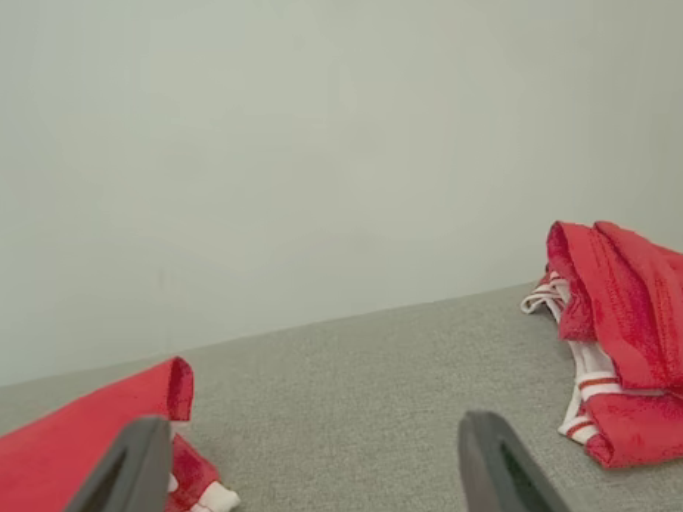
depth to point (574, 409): 305 millimetres
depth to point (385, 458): 301 millimetres
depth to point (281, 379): 391 millimetres
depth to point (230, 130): 616 millimetres
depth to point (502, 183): 631 millimetres
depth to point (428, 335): 421 millimetres
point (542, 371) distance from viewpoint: 350 millimetres
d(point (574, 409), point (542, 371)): 46 millimetres
